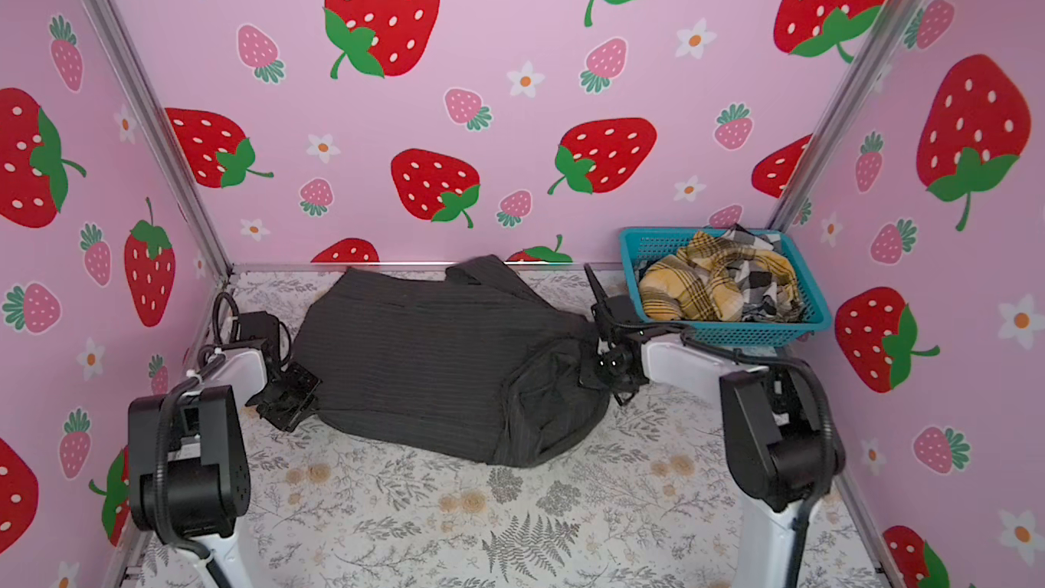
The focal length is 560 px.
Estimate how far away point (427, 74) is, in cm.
94.3
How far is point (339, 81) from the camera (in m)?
0.952
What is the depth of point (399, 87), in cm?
95.9
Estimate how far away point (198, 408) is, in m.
0.527
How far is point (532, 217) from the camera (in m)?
1.173
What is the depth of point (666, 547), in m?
0.856
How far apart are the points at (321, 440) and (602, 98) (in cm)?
77.0
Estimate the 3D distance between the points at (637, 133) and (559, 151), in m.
0.145
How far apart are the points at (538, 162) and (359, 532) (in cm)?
73.7
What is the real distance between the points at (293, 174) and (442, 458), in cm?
61.8
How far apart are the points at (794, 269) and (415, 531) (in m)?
0.860
